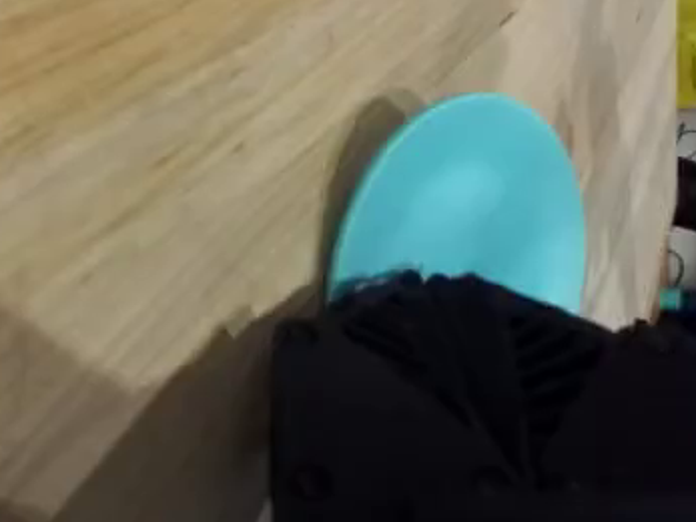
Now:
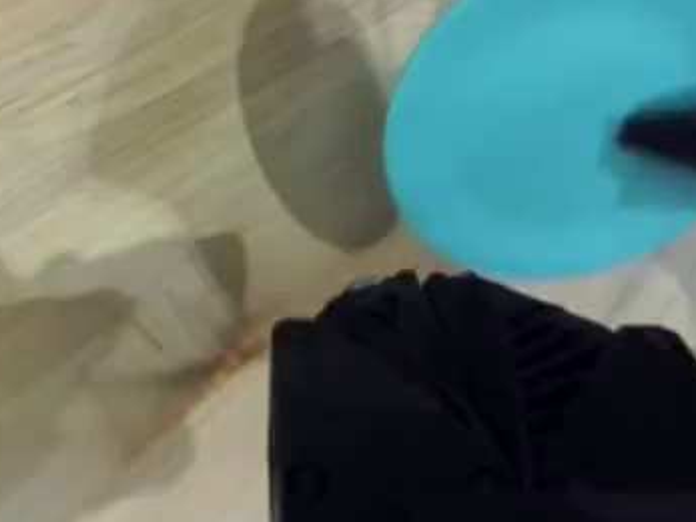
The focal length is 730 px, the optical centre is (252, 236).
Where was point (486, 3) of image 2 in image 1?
moved
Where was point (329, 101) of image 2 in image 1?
hidden
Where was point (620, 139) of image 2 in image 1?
moved
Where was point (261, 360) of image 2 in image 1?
hidden
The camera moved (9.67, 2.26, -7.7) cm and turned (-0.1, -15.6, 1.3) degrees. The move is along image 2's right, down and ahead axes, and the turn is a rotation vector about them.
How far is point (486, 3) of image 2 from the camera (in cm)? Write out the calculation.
In image 1: it moved, so can't triangulate
Depth by eye ≈ 20.1 cm
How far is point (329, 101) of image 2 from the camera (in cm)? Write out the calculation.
In image 1: hidden, so can't triangulate
Depth by eye ≈ 30.3 cm
